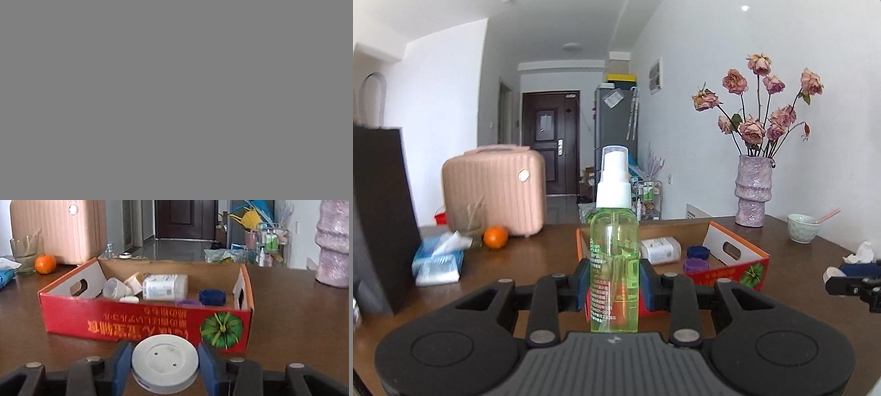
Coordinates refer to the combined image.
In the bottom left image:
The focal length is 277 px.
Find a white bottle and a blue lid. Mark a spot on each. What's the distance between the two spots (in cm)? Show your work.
White bottle: at (165, 287), depth ≈ 52.0 cm
Blue lid: at (211, 297), depth ≈ 52.0 cm
Offset across the image ≈ 9.0 cm
Depth offset = 52.0 − 52.0 = 0.0 cm
Distance = √(offset across the image² + depth offset²) = √(9.0² + 0.0²) = 9.0 cm
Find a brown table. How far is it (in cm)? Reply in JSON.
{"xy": [313, 341], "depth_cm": 38.6}
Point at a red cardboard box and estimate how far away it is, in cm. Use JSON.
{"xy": [146, 323], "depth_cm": 37.8}
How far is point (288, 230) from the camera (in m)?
2.133
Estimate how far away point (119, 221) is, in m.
3.704
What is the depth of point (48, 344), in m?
0.395
